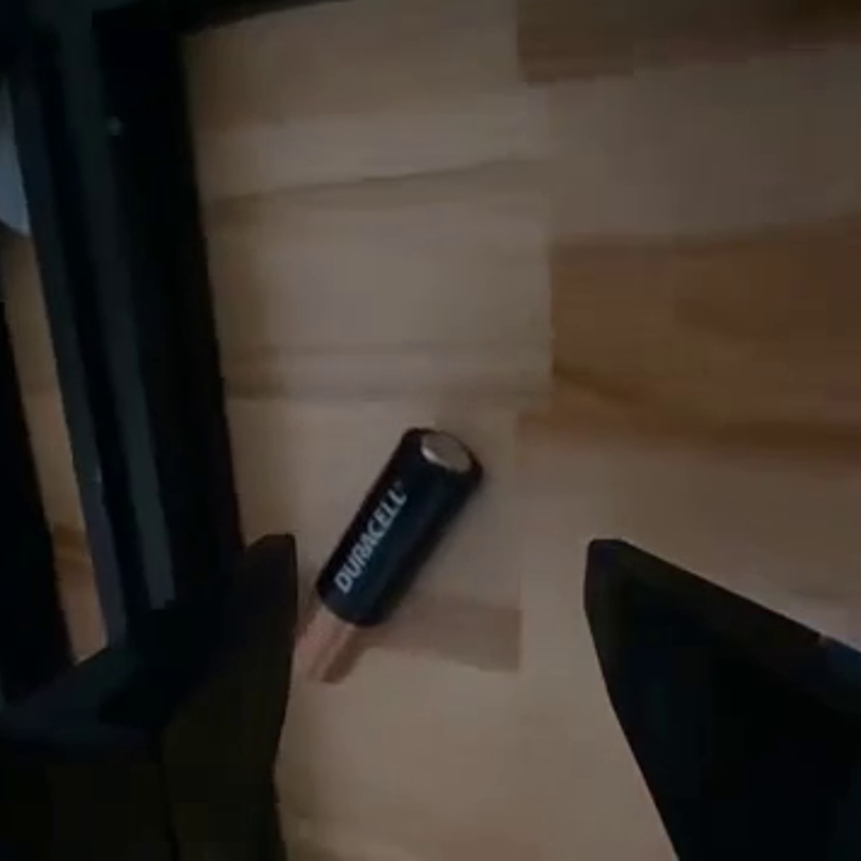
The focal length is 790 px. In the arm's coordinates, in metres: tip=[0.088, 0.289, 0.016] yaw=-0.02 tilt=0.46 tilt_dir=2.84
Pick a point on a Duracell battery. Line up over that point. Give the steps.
Duracell battery: pixel (429, 477)
Where the gripper would land: (480, 529)
Gap right in the picture ≈ -0.006 m
Gap up in the picture ≈ 0.010 m
Picture right, in the arm's axes = (cos(yaw), sin(yaw)) = (cos(-0.02), sin(-0.02)) = (1.000, -0.020)
Picture up, in the arm's axes = (-sin(yaw), cos(yaw)) = (0.020, 1.000)
Move = gap right * picture right + gap up * picture up = -0.006 * (1.000, -0.020) + 0.010 * (0.020, 1.000) = (-0.006, 0.010) m
Goal = tip + move = (0.088, 0.289) + (-0.006, 0.010) = (0.082, 0.299) m
Length of the move = sqrt((-0.006)^2 + 0.010^2) = 0.012 m
Lined up to begin with (within 0.02 m)? 0.012 < 0.02, so yes
